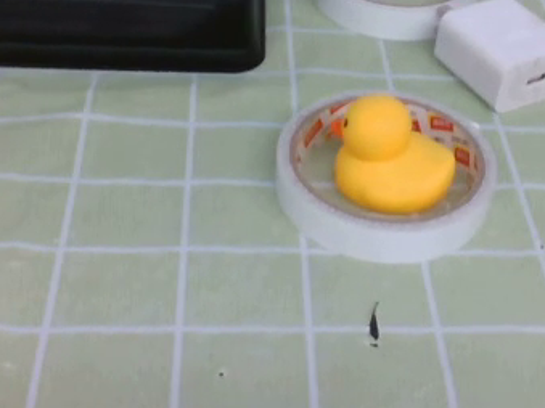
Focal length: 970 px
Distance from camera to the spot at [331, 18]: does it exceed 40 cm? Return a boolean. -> True
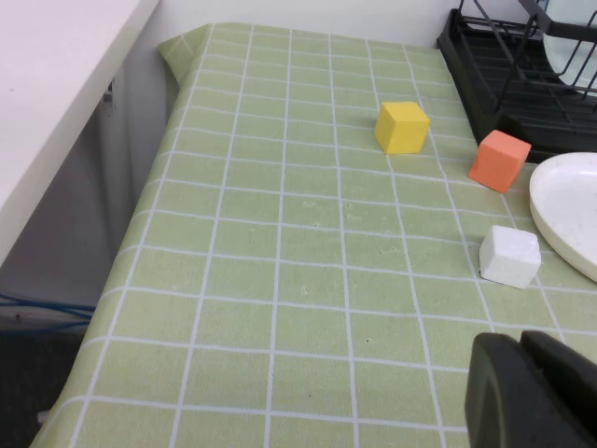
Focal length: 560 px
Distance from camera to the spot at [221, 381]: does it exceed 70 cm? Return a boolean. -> False
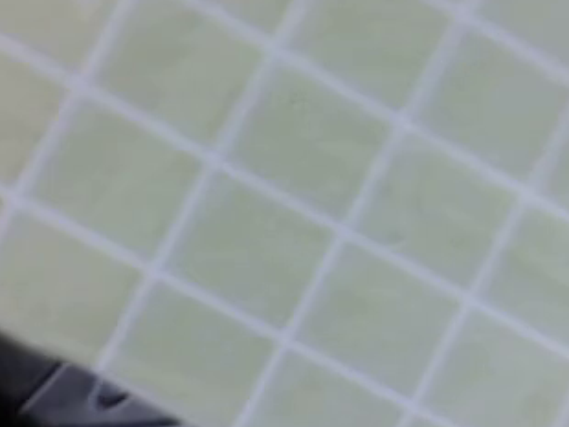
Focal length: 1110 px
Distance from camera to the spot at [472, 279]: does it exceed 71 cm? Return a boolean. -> False
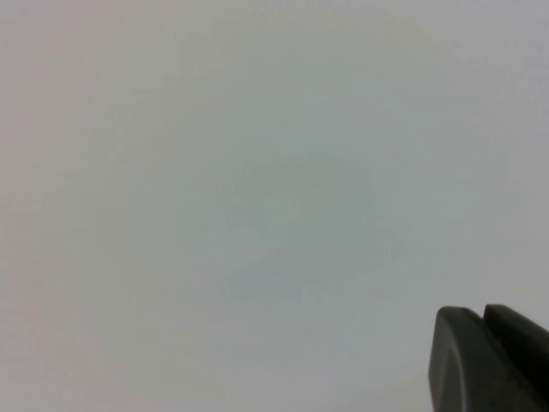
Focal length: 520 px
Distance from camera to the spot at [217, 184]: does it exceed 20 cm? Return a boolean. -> True
